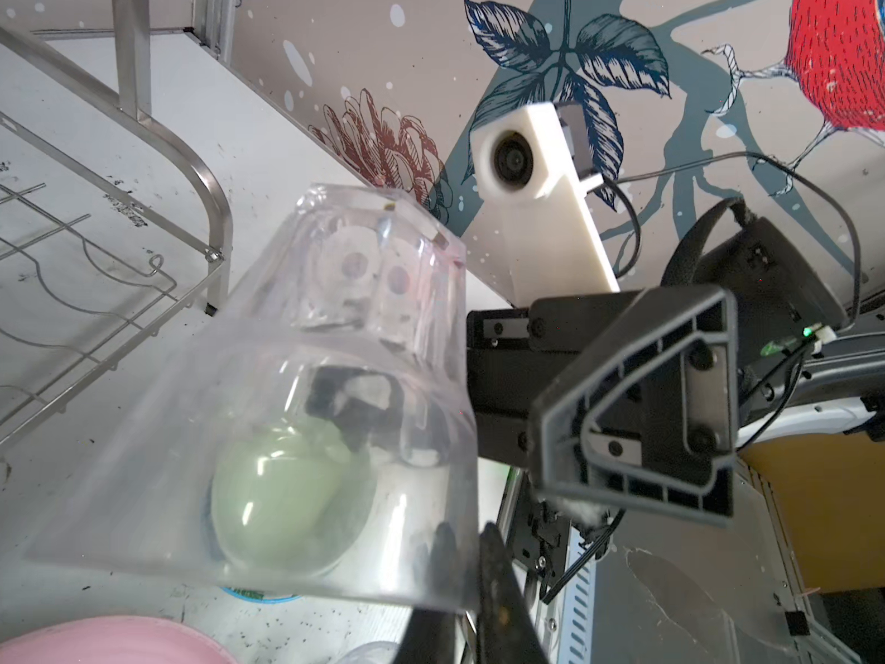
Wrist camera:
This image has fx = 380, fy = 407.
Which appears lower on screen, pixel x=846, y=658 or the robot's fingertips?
In the image, pixel x=846, y=658 appears lower than the robot's fingertips.
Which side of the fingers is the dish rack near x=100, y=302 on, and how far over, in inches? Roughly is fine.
Close to 12 inches to the left.
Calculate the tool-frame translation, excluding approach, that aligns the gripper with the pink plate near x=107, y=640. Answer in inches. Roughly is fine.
It's 7 inches to the left and 6 inches down in the gripper's frame.
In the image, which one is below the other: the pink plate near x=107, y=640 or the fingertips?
The pink plate near x=107, y=640 appears below the fingertips in the image.
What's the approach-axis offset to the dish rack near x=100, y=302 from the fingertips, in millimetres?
235 millimetres or so.
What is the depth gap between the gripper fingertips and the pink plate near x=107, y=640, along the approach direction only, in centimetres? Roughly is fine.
5 centimetres more.
